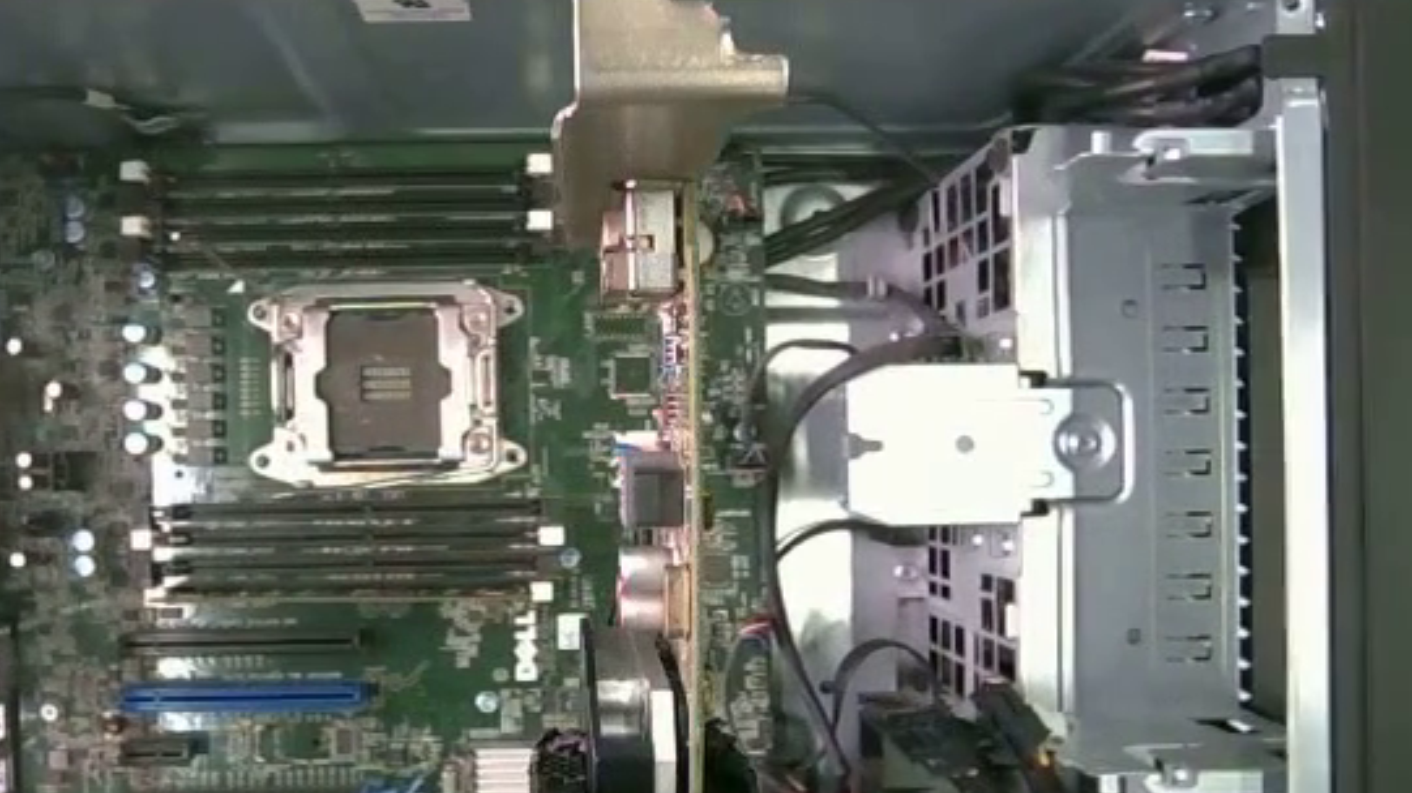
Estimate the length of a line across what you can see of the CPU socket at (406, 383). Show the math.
Actual span ≈ 8.4 cm
Edge pixels: (273, 385), (498, 382)
Span in the image = √((498 − 273)² + (385 − 382)²) = 225 px
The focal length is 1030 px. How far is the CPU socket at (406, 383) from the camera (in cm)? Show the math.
Distance = focal length × actual span / span in the image = 1030 × 8.4 / 225 = 38.5 cm
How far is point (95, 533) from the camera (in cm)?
38.5
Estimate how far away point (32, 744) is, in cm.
38.8
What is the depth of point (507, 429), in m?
0.39
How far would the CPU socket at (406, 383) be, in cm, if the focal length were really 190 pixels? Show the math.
Distance = focal length × actual span / span in the image = 190 × 8.4 / 225 = 7.1 cm
